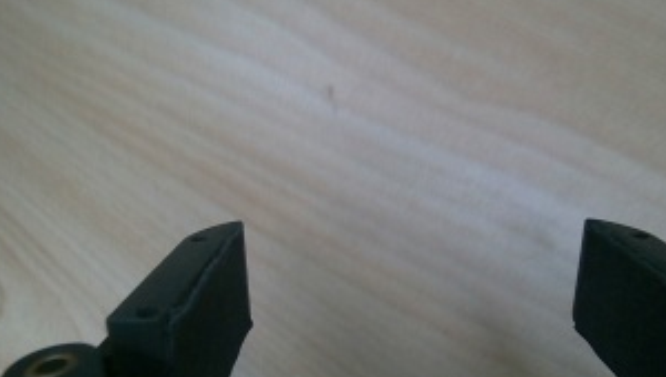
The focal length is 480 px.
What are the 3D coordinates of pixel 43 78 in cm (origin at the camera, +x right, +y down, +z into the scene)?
(-9.6, -3.6, 16.9)

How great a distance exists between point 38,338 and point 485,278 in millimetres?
123

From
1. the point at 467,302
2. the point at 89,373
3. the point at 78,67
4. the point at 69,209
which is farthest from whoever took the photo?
the point at 78,67

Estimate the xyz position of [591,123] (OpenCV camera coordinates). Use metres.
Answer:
(0.080, -0.020, 0.144)

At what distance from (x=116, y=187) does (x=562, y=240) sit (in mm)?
132

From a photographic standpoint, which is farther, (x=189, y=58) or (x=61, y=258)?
(x=189, y=58)

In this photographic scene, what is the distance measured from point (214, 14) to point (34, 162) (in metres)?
0.07

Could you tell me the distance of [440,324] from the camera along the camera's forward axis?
0.12 meters

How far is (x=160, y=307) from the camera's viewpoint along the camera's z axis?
6.8 cm

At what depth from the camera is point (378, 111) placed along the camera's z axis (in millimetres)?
152

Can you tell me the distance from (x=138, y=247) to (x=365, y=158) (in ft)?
0.23

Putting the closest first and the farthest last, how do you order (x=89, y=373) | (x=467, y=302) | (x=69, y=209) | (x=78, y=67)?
(x=89, y=373) → (x=467, y=302) → (x=69, y=209) → (x=78, y=67)

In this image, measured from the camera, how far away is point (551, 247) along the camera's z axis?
0.13m

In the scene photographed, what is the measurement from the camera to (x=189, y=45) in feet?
0.56

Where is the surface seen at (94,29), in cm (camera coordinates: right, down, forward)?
(-8.2, -5.5, 17.6)

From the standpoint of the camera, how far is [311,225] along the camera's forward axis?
0.458 feet

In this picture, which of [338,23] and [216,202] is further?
[338,23]

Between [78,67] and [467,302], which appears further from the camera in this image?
[78,67]

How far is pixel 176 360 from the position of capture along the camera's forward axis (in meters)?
0.07

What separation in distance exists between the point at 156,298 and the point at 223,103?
3.89 inches

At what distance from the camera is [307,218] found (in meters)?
0.14

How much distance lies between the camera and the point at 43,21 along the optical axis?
0.18 metres

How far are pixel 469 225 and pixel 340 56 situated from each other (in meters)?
0.07
